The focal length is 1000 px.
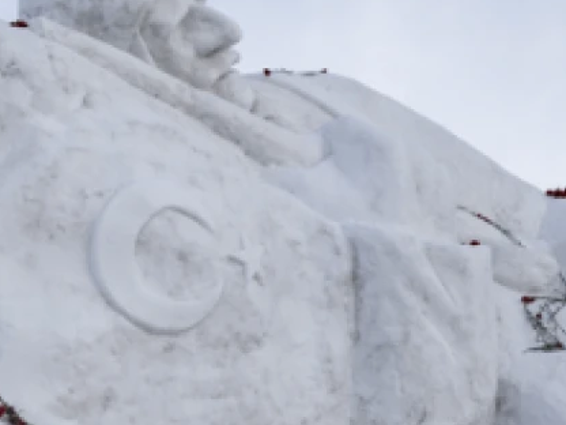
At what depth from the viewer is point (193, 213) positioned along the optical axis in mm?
6156

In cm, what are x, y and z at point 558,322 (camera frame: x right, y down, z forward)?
(209, 85, 801)

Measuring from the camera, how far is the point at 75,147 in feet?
20.1

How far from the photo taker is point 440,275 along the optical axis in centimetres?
713

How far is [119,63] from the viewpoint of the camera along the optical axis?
7.35 m

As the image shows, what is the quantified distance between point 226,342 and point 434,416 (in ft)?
4.90

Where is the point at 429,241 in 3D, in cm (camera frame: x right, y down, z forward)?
(101, 21, 727)

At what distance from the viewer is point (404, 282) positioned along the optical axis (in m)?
6.85

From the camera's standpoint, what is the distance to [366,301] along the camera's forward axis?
685 centimetres

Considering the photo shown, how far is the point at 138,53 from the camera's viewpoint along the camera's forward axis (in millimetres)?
8000

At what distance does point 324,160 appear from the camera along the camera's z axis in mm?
8113

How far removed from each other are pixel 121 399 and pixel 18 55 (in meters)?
2.50

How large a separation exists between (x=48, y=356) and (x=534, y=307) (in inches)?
169

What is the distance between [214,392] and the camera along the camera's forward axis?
5845 mm

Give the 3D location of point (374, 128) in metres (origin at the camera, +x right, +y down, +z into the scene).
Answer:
(0.72, -0.66, 8.25)

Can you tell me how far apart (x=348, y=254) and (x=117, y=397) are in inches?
85.1
